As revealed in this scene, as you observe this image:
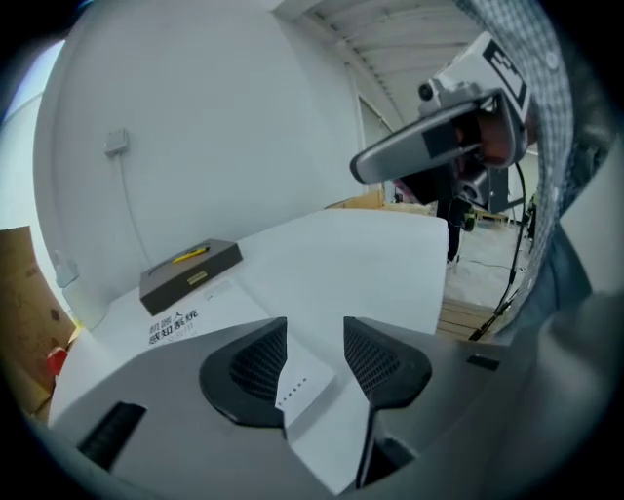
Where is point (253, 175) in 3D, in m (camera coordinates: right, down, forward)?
(-0.289, -0.346, 0.630)

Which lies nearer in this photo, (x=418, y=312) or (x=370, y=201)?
(x=418, y=312)

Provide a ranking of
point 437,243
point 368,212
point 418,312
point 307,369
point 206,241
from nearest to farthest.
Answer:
point 307,369 < point 418,312 < point 437,243 < point 206,241 < point 368,212

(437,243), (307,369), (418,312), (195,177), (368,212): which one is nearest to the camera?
(307,369)

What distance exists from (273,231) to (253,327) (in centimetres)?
49.5

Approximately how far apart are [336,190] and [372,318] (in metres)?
1.195

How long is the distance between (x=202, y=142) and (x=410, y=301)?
793mm

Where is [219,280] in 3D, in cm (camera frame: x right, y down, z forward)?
(-19.7, 6.9, 27.2)

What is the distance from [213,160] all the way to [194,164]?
0.255 feet

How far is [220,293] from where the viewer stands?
0.711 ft

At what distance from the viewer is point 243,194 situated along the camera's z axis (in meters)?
0.610

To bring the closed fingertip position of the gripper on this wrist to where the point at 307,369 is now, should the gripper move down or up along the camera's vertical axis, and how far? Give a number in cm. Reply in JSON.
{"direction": "down", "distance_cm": 5.6}

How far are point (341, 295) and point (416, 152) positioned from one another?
0.606 feet

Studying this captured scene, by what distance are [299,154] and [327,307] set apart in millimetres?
916

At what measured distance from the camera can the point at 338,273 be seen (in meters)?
0.251

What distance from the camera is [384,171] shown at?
87 millimetres

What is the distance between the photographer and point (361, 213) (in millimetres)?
648

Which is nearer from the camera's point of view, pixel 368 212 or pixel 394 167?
pixel 394 167

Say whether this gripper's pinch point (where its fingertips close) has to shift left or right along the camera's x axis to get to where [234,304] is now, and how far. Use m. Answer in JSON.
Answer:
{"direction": "left", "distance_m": 0.128}

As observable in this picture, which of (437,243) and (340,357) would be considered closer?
(340,357)

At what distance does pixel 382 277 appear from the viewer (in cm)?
22.2

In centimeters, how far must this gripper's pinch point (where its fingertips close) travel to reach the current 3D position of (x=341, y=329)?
6.1

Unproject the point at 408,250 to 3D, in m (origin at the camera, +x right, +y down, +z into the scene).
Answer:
(0.203, 0.006, 0.288)

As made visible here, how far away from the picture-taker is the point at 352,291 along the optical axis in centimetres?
20.6

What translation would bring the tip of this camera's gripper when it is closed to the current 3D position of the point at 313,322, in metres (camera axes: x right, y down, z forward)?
(-0.009, 0.036, 0.055)

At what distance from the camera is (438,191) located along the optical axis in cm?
11.2

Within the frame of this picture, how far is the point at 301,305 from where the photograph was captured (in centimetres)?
19.4
